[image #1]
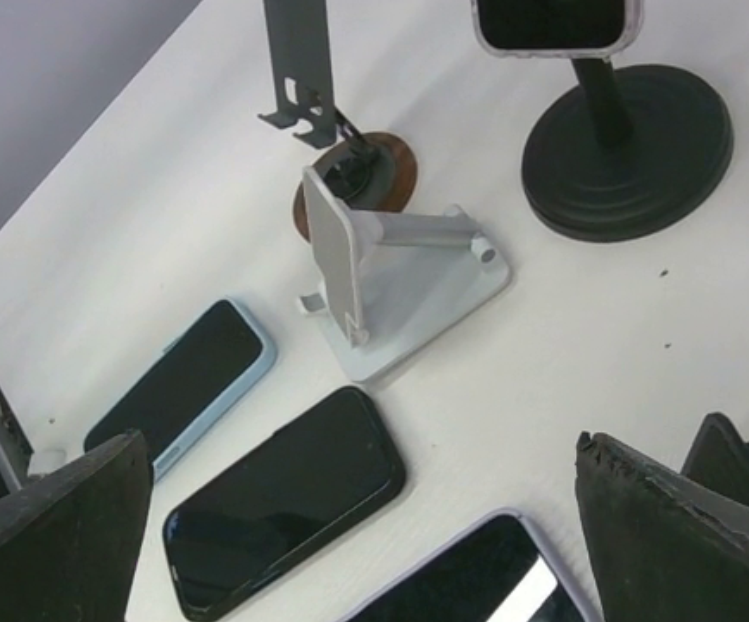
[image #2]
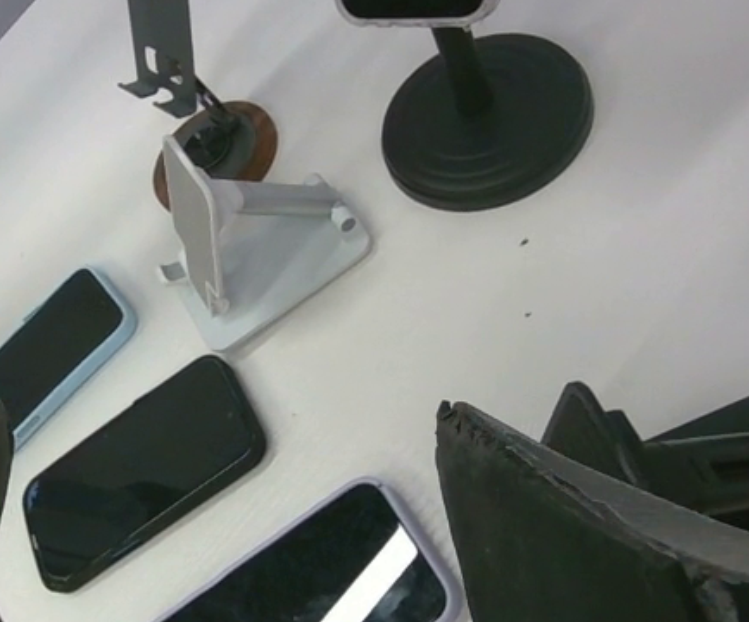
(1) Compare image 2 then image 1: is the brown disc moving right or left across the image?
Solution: right
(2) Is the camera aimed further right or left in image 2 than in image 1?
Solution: right
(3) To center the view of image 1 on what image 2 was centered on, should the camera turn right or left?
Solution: right
